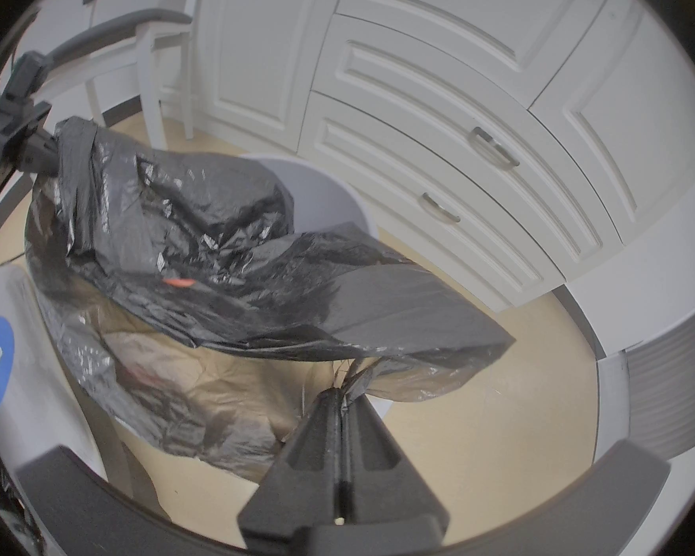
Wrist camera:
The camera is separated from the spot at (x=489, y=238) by 440 millimeters.
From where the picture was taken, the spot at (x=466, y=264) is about 530 millimeters away.
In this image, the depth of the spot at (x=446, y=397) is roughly 412 millimeters.
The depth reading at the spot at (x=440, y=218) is 472 millimeters.
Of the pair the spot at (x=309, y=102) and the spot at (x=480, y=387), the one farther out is the spot at (x=480, y=387).
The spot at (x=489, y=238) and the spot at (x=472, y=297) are 227 millimeters apart.
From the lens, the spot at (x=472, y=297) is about 593 millimeters away.
